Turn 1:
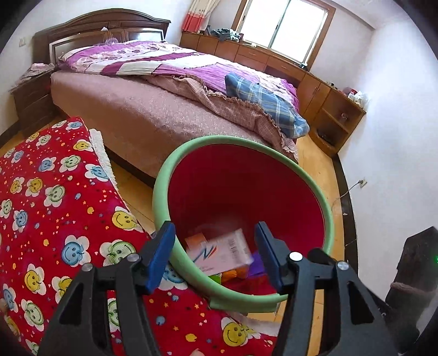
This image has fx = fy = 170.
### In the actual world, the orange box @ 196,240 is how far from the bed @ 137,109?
20 in.

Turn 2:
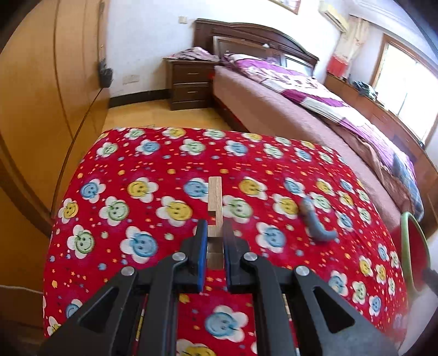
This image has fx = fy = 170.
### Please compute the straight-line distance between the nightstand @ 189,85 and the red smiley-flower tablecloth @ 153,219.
61 in.

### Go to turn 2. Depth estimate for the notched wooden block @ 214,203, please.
5 in.

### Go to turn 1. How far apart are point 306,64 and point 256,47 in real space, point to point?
37 in.

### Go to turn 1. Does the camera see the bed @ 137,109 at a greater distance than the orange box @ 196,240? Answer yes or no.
Yes.

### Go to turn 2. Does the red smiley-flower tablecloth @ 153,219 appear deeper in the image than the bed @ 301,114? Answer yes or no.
No.

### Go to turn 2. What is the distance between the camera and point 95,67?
30 in.

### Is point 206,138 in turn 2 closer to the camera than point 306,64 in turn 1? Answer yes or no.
Yes.

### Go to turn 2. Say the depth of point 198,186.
9 in.

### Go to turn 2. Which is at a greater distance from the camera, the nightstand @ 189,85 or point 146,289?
The nightstand @ 189,85.

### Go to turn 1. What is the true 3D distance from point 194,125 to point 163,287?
19 in.

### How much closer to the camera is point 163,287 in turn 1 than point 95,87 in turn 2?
28 in.

